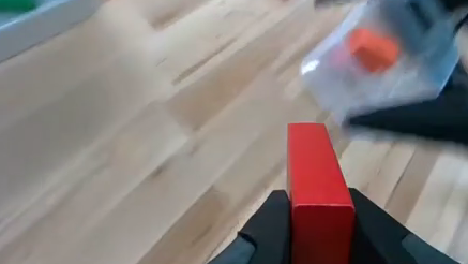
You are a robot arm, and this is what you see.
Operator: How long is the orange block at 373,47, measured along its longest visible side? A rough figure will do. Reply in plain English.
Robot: The maximum extent of the orange block at 373,47 is roughly 6 cm.
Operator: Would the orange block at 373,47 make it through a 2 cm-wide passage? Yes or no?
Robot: no
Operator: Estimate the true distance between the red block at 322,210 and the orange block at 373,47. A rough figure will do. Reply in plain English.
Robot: Measured in 3D, the distance from the red block at 322,210 to the orange block at 373,47 is 37 cm.
